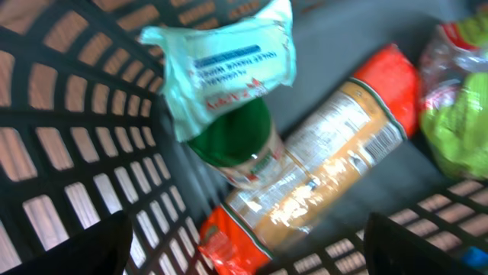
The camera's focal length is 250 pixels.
fingertip-to-green-capped container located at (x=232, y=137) lateral offset: 8 millimeters to the left
the pale-green pouch in-plane gripper correction: 11 millimeters to the left, 40 millimeters up
claw tip to the long orange packet distance: 163 millimeters
hand lateral shift for the green bag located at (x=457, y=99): 188 millimeters to the right
depth to the pale-green pouch: 170 millimeters
the green bag up/down offset (gripper frame): 7 millimeters up
